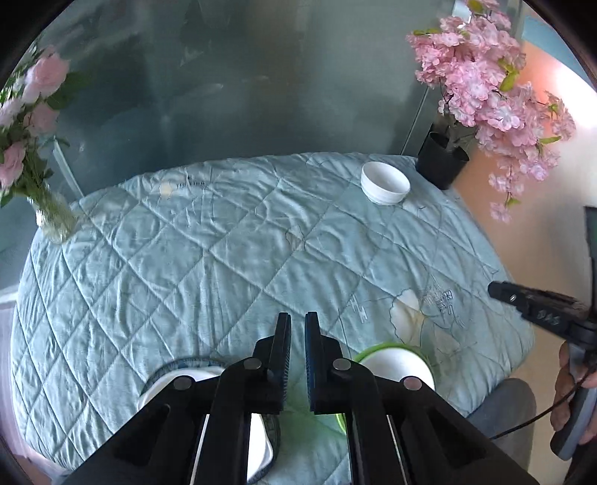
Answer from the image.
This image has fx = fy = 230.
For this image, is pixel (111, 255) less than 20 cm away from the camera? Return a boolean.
false
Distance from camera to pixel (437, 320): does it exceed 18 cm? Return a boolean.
true
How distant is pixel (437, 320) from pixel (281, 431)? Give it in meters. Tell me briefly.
Measured point to point, pixel (281, 431) and pixel (437, 320) are 0.272 m apart.
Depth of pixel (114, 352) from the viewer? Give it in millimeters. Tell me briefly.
In this image, the depth of pixel (114, 352) is roughly 223 mm.
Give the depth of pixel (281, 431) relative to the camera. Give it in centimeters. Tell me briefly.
The z-distance from the camera to pixel (281, 431) is 20.9 cm.
